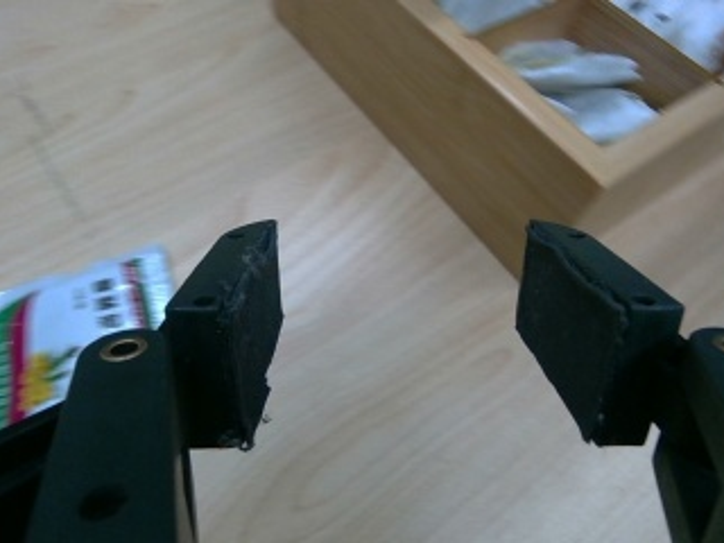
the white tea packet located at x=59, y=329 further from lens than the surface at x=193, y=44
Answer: No
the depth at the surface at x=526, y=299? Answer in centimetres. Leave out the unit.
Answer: 8.6
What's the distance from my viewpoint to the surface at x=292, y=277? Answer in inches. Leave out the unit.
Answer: 8.5
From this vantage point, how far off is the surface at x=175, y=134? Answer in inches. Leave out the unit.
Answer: 9.9
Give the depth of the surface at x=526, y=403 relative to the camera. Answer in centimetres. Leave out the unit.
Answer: 19.6
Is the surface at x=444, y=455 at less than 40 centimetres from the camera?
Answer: Yes
